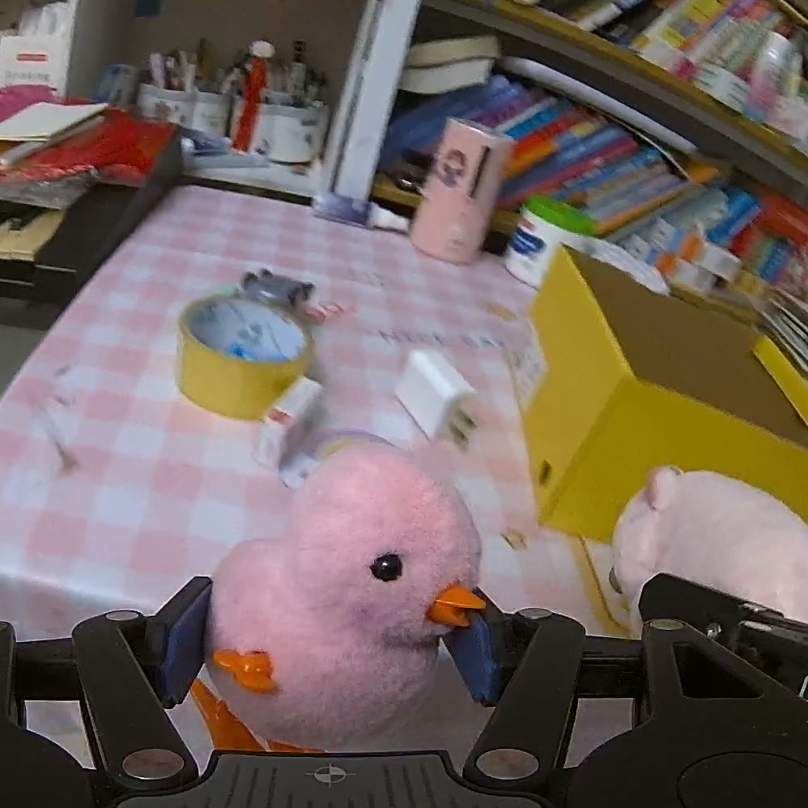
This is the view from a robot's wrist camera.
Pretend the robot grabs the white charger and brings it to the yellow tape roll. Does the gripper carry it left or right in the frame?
left
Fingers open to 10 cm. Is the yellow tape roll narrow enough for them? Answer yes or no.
yes
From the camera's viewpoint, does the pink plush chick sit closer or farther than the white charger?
closer
